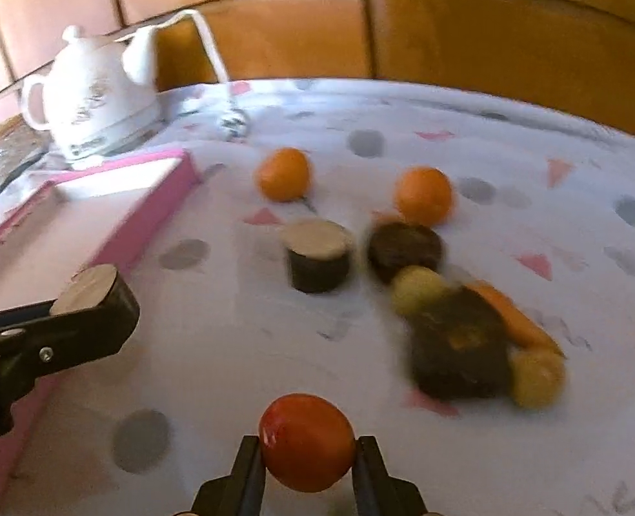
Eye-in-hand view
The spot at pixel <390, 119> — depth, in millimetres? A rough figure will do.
391 millimetres
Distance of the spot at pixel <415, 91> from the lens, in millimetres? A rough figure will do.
422 millimetres
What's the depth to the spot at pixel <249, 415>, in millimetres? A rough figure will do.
152 millimetres
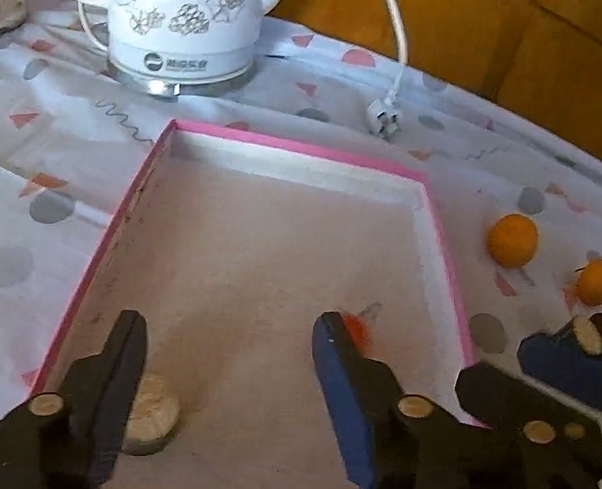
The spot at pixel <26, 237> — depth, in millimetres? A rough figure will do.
218 millimetres
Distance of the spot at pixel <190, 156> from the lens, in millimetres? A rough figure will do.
292 millimetres
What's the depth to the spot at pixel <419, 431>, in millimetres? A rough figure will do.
77 millimetres
